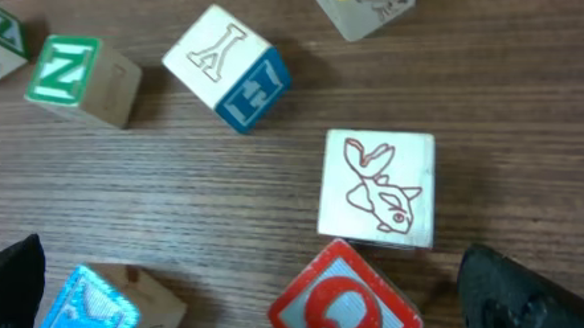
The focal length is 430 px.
Question: For moving the red-marked cube at 342,306 to the white cube at 378,188, state the direction in the image: up or down.
Answer: up

Question: Would you say the white cube at 378,188 is narrower than 1.2 cm? (Y/N)
Answer: N

